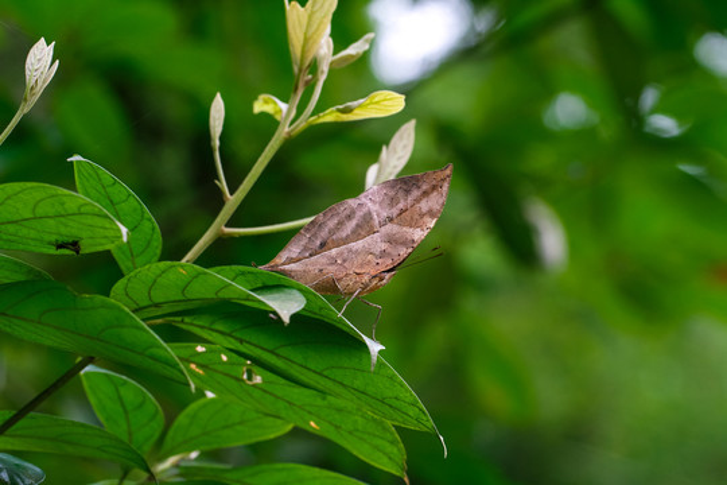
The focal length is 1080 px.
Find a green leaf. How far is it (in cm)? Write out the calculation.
Location: (315, 360)
Edges: (172, 319), (434, 425)
Apparent span = sqrt((434 - 172)^2 + (425 - 319)^2) = 283 px
Actual span: about 8.0 cm
Depth = focal length * actual span / apparent span = 1080 * 8.0 / 283 = 30.5 cm
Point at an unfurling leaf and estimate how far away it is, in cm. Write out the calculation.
Location: (362, 108)
Edges: (306, 123), (403, 99)
Apparent span = sqrt((403 - 306)^2 + (123 - 99)^2) = 100 px
Actual span: about 3.1 cm
Depth = focal length * actual span / apparent span = 1080 * 3.1 / 100 = 33.5 cm
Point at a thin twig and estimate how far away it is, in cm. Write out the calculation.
Location: (265, 228)
Edges: (222, 235), (313, 218)
Apparent span = sqrt((313 - 222)^2 + (235 - 218)^2) = 93 px
Actual span: about 2.8 cm
Depth = focal length * actual span / apparent span = 1080 * 2.8 / 93 = 32.5 cm
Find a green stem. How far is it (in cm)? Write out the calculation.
Location: (245, 182)
Edges: (193, 262), (300, 89)
Apparent span = sqrt((300 - 193)^2 + (262 - 89)^2) = 203 px
Actual span: about 6.1 cm
Depth = focal length * actual span / apparent span = 1080 * 6.1 / 203 = 32.5 cm
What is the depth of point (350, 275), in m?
0.337
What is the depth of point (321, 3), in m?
0.324
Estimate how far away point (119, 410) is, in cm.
38.6
